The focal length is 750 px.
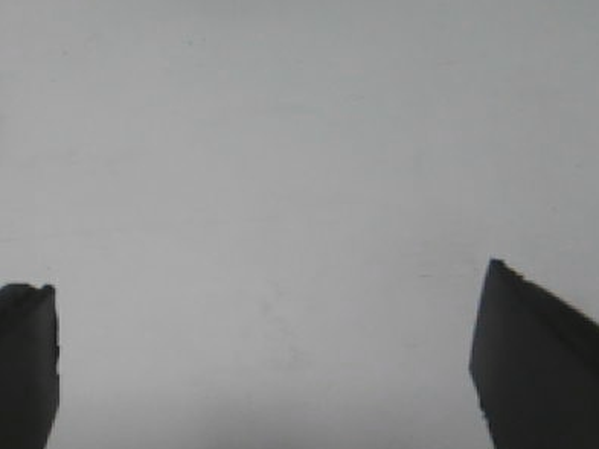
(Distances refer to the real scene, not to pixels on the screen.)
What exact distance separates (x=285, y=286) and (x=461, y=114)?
117 millimetres

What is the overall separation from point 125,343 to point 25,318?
0.20 m

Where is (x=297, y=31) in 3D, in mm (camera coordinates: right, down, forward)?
(-1, -92, 350)

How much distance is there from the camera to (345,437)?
0.31m

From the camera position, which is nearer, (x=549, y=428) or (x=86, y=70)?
(x=549, y=428)

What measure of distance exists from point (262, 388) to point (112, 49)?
16.3 cm

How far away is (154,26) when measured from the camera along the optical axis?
0.34m

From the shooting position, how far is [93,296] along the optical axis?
0.30 m

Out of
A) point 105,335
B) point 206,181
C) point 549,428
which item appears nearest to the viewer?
point 549,428

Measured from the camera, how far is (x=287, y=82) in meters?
0.34

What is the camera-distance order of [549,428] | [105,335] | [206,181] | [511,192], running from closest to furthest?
1. [549,428]
2. [105,335]
3. [206,181]
4. [511,192]

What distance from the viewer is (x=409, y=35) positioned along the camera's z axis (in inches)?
14.11

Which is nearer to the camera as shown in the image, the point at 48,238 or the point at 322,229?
the point at 48,238

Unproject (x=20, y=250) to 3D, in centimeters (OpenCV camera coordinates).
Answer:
(-11.4, 1.1, 30.4)

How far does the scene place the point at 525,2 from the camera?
0.37 metres

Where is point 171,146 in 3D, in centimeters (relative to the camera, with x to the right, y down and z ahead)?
(-5.6, -3.4, 32.5)

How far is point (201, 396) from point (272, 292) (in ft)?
0.16

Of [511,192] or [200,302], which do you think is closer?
[200,302]

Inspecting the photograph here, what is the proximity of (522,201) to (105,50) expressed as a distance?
7.92 inches

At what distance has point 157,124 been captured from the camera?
32.7 centimetres

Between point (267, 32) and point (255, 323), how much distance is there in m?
0.14

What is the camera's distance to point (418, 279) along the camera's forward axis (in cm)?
32.9

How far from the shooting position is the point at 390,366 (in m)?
0.32
